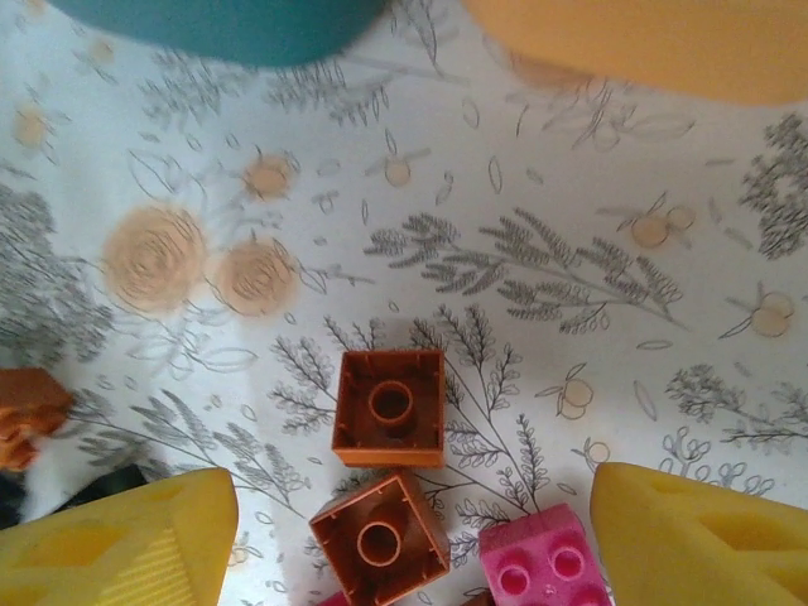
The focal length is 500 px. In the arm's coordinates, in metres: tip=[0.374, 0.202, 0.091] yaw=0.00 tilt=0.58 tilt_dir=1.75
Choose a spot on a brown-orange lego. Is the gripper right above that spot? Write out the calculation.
Brown-orange lego: pixel (388, 426)
Going straight down, the gripper lands at: (430, 450)
Error right in the image ≈ -0.012 m
Error up in the image ≈ 0.007 m
Image right, in the arm's axes = (cos(yaw), sin(yaw)) = (cos(0.00), sin(0.00)) = (1.000, 0.000)
Image up, in the arm's axes = (-sin(yaw), cos(yaw)) = (0.000, 1.000)
Move = error right × image right + error up × image up = -0.012 × (1.000, 0.000) + 0.007 × (0.000, 1.000) = (-0.012, 0.007) m
New position = tip + move = (0.374, 0.202) + (-0.012, 0.007) = (0.362, 0.209) m
Length of the move = √((-0.012)² + 0.007²) = 0.014 m
Lined up (within 0.02 m)? 0.014 < 0.02, so yes
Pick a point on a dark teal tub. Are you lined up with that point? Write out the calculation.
Dark teal tub: pixel (250, 32)
Going straight down, the gripper lands at: (430, 450)
Error right in the image ≈ -0.052 m
Error up in the image ≈ 0.128 m
Image right, in the arm's axes = (cos(yaw), sin(yaw)) = (cos(0.00), sin(0.00)) = (1.000, 0.000)
Image up, in the arm's axes = (-sin(yaw), cos(yaw)) = (0.000, 1.000)
Move = error right × image right + error up × image up = -0.052 × (1.000, 0.000) + 0.128 × (0.000, 1.000) = (-0.052, 0.128) m
New position = tip + move = (0.374, 0.202) + (-0.052, 0.128) = (0.322, 0.330) m
Length of the move = √((-0.052)² + 0.128²) = 0.138 m
Lined up (within 0.02 m)? 0.138 ≥ 0.02, so no
